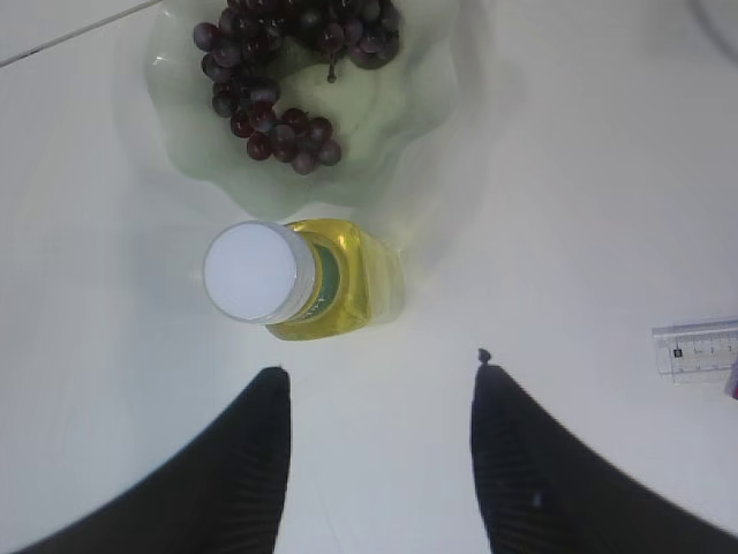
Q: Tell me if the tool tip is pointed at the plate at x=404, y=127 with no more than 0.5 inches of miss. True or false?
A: false
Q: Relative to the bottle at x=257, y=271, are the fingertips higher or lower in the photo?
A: The fingertips are lower in the photo.
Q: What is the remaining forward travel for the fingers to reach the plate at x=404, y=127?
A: That'd be 30.4 centimetres.
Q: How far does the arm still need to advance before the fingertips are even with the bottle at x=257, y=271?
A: Around 9.9 centimetres forward.
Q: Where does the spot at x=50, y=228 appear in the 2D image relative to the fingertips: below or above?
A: The spot at x=50, y=228 appears above the fingertips in the 2D image.
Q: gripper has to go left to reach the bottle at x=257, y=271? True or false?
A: true
